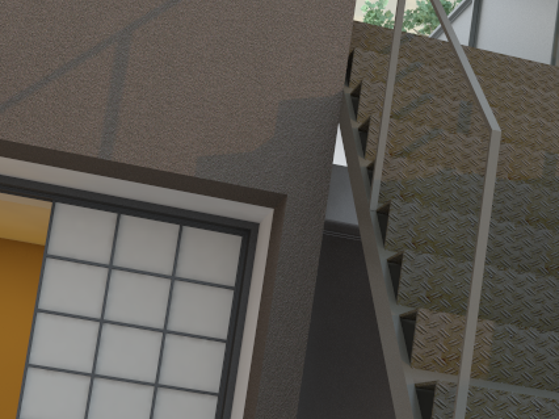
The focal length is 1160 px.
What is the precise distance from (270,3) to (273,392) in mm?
1660

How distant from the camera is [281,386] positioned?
15.7ft

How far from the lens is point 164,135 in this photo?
4.90 metres

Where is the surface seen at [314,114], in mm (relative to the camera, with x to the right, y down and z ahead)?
(150, -398, 5044)

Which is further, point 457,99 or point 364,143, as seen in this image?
point 457,99

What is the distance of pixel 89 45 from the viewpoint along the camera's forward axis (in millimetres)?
4910

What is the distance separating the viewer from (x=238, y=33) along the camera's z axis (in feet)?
16.6

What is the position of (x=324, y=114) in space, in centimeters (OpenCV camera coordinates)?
(20, -40, 505)

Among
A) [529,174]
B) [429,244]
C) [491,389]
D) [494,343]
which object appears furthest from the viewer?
[529,174]

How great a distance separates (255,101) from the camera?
500 centimetres

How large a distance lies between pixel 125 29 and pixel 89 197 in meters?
0.89

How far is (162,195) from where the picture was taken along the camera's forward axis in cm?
532

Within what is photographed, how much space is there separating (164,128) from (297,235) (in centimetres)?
71

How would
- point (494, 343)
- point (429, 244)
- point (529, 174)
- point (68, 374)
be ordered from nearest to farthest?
point (494, 343) → point (429, 244) → point (529, 174) → point (68, 374)

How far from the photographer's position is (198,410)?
5.48m

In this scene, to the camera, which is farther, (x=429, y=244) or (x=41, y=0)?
(x=41, y=0)

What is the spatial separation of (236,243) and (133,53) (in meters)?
1.16

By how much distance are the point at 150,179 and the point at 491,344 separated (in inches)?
80.7

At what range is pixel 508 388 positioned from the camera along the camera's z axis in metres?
3.44

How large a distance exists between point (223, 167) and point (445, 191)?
1044mm

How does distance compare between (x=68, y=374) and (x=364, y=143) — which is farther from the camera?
(x=68, y=374)

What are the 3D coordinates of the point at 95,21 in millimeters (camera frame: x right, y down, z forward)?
(-759, -764, 4935)

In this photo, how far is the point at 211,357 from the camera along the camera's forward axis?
5.54 meters
